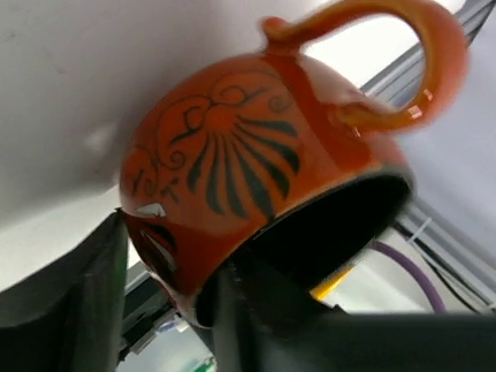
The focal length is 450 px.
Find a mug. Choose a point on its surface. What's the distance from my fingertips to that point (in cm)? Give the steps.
Where the fingertips would meet: pixel (168, 222), depth ≈ 14.9 cm
Mug: pixel (265, 157), depth ≈ 10.8 cm
Forward = object depth - fingertip depth = 10.8 - 14.9 = -4.1 cm
Right of the fingertips ≈ 2.5 cm
Down from the fingertips ≈ -2.0 cm
Straight-line distance = √(forward² + right² + down²) = √((-4.1)² + 2.5² + (-2.0)²) = 5.2 cm
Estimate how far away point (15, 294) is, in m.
0.082
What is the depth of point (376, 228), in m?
0.151
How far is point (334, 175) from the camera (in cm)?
10.6
